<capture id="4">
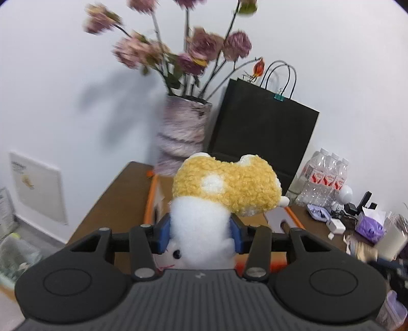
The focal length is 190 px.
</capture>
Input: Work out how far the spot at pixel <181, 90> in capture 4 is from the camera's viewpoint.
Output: 42.8 centimeters.
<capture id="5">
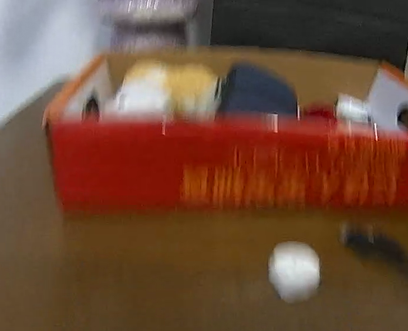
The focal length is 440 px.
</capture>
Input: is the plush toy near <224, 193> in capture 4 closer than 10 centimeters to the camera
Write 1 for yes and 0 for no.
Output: 0
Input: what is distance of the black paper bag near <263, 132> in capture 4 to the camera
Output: 47.3 centimeters.
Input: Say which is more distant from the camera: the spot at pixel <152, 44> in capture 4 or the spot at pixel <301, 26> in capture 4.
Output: The spot at pixel <301, 26> in capture 4.
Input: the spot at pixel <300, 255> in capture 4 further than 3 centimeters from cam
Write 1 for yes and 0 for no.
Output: 1
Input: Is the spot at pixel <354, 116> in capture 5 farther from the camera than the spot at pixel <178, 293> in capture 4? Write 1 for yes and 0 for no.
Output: 1
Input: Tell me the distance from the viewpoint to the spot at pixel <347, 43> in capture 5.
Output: 52.3 centimeters.
